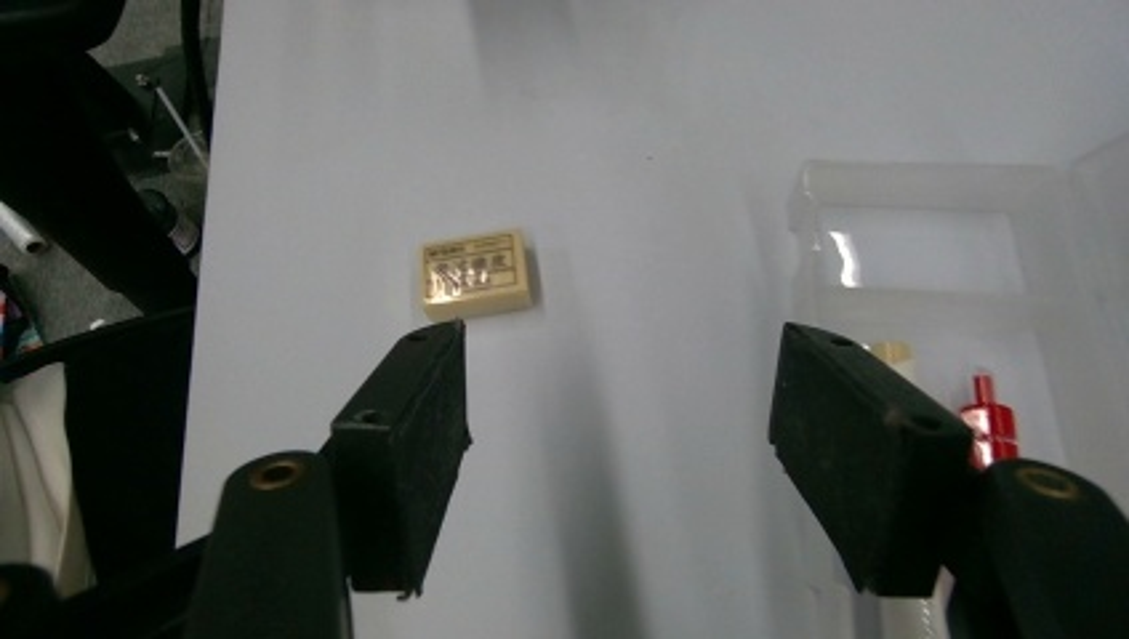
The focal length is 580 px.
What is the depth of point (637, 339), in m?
0.175
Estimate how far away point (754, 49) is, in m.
0.218
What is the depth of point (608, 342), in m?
0.176
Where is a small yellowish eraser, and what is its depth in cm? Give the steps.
Pixel: (475, 272)
Edges: (420, 284), (526, 268)
Size in pixels = √((526 - 420)² + (284 - 268)²) = 107 px
Real size ≈ 3.2 cm
Depth = focal length · real size / size in pixels = 580 · 3.2 / 107 = 17.3 cm
